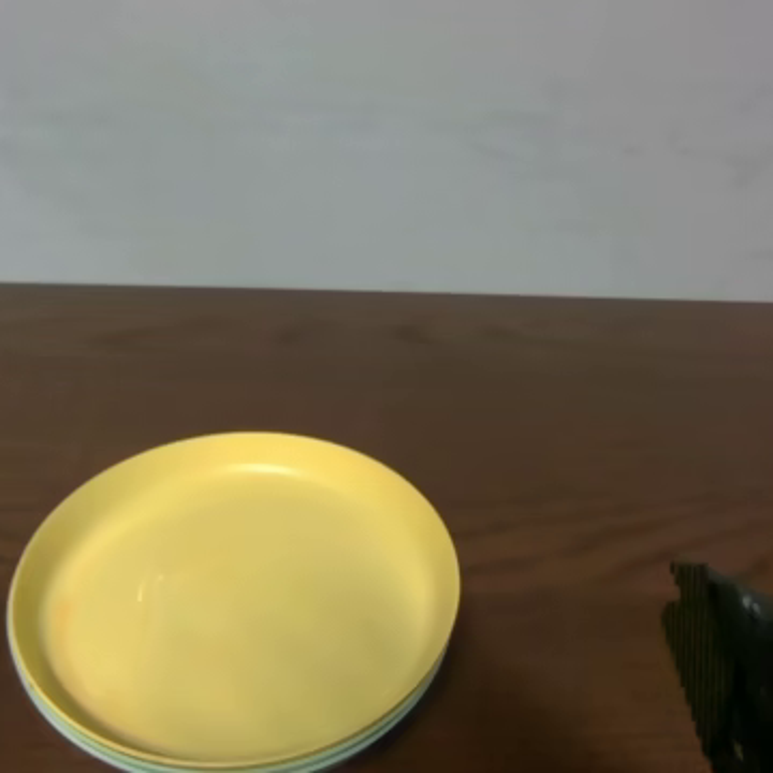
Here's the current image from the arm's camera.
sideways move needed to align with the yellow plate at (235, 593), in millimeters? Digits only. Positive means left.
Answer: +33
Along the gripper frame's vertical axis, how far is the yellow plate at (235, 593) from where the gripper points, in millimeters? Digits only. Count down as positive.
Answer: +142
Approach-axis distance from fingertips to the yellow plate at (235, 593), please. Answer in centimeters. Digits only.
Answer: 17.1
